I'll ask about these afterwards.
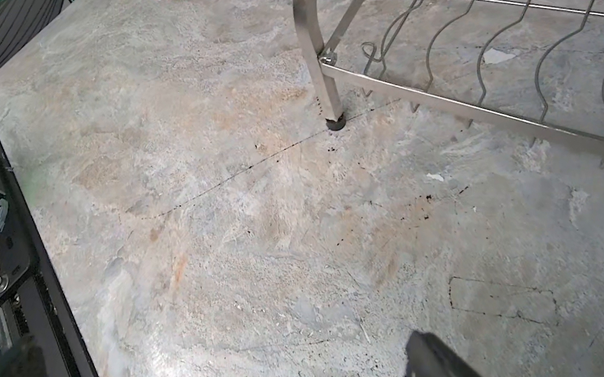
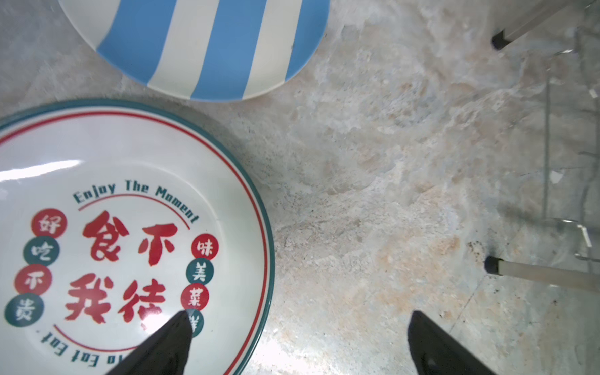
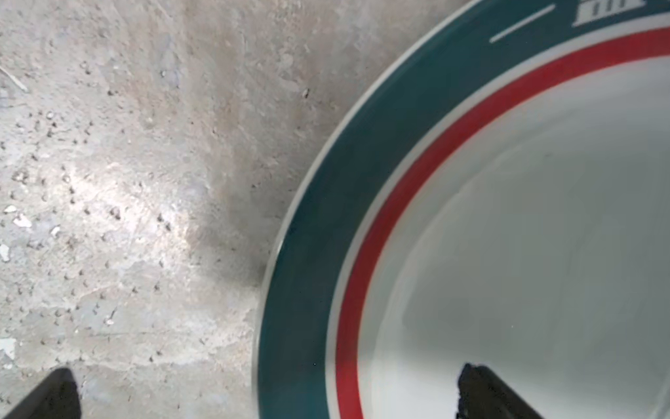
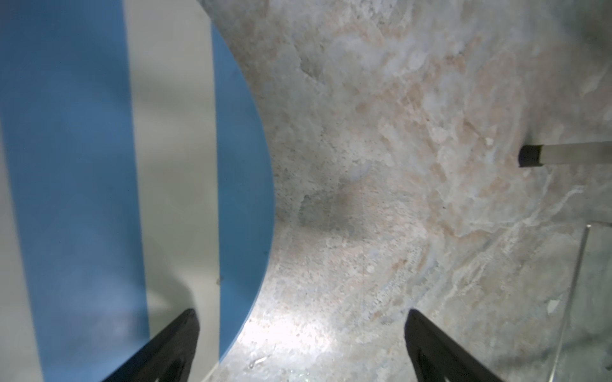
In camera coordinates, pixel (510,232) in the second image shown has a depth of 0.24 m.
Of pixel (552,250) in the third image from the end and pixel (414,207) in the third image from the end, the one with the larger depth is pixel (552,250) in the third image from the end.
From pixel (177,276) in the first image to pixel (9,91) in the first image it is 0.41 m.
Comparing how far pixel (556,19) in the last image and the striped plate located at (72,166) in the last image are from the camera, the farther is pixel (556,19) in the last image.
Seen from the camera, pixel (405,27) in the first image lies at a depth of 0.39 m.
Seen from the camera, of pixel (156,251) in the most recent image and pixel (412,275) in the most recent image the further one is pixel (412,275) in the most recent image.
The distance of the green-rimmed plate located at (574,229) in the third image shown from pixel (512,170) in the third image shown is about 0.02 m.
